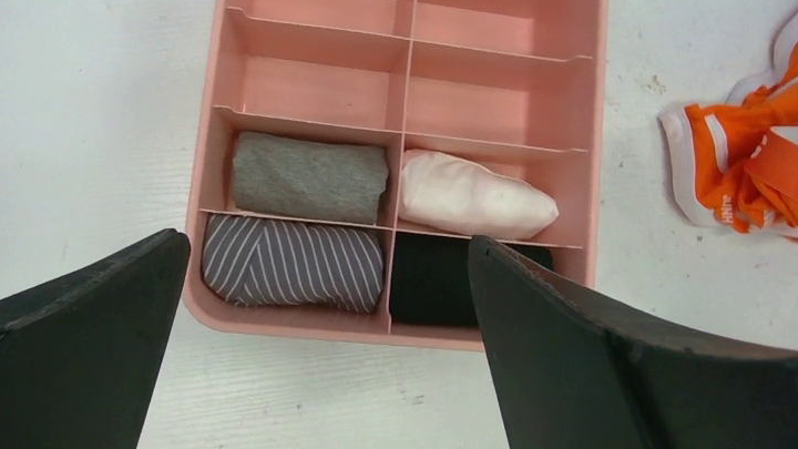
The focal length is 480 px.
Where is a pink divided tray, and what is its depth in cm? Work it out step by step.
Pixel: (218, 83)
Edge pixels: (201, 120), (601, 136)
Size in the image = sqrt((601 - 201)^2 + (136 - 120)^2) = 400 px
Real size ≈ 23.5 cm
Depth = focal length * real size / size in the image = 480 * 23.5 / 400 = 28.2 cm
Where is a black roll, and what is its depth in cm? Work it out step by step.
Pixel: (435, 277)
Edge pixels: (432, 325), (439, 237)
Size in the image = sqrt((439 - 432)^2 + (325 - 237)^2) = 88 px
Real size ≈ 5.2 cm
Depth = focal length * real size / size in the image = 480 * 5.2 / 88 = 28.4 cm
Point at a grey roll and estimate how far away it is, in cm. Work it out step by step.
Pixel: (309, 177)
Edge pixels: (233, 169), (386, 187)
Size in the image = sqrt((386 - 233)^2 + (187 - 169)^2) = 154 px
Real size ≈ 9.9 cm
Depth = focal length * real size / size in the image = 480 * 9.9 / 154 = 30.9 cm
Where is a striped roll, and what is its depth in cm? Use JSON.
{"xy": [290, 263], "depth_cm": 28.5}
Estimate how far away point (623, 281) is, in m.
0.37
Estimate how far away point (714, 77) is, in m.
0.39
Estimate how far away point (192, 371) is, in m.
0.34
